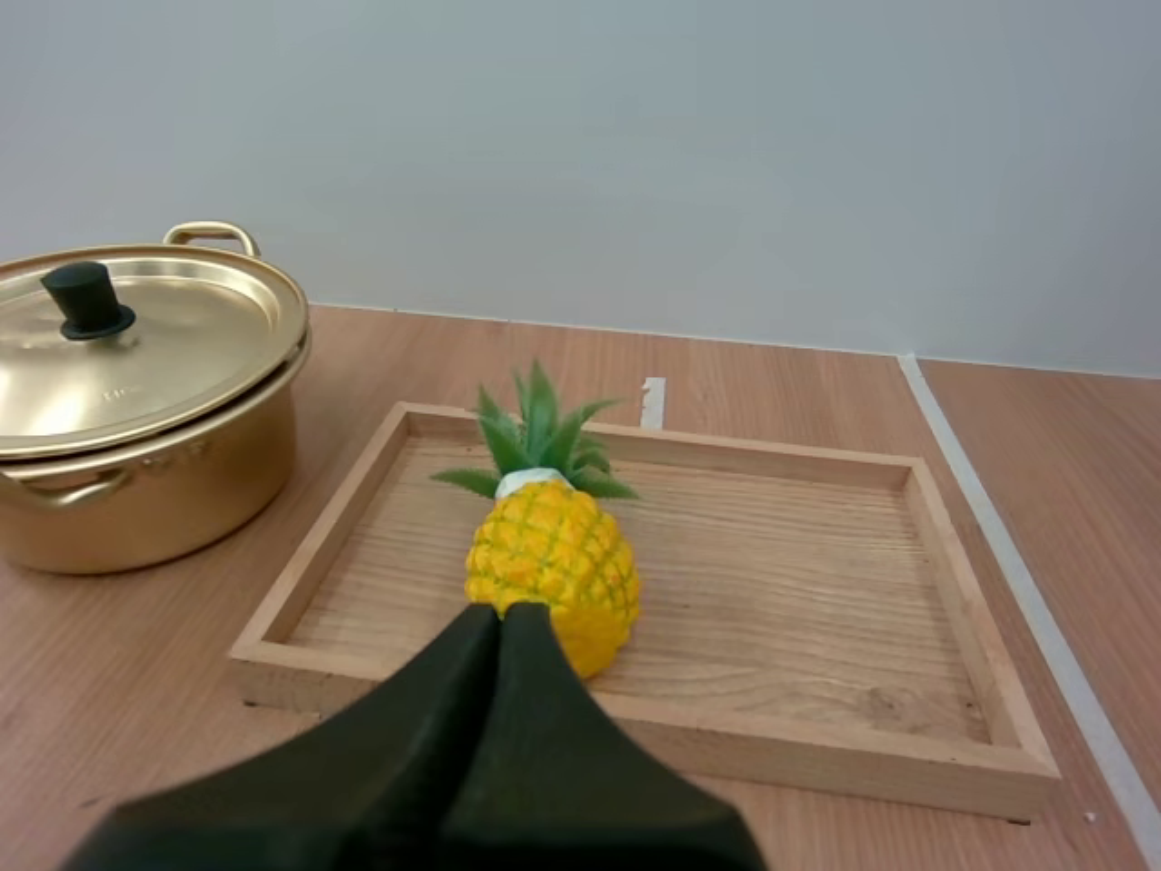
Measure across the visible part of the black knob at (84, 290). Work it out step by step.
Real span ≈ 3.1 cm
Opposite edges: (73, 263), (104, 337)
Span in pixels = √((104 - 73)² + (337 - 263)²) = 80 px
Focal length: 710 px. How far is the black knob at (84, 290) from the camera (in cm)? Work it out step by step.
Depth = focal length × real span / span in pixels = 710 × 3.1 / 80 = 27.5 cm
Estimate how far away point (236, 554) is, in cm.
29.9
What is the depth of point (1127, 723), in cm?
24.9
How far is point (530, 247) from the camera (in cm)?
45.6
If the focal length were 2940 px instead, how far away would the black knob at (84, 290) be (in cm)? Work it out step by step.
Depth = focal length × real span / span in pixels = 2940 × 3.1 / 80 = 113.9 cm
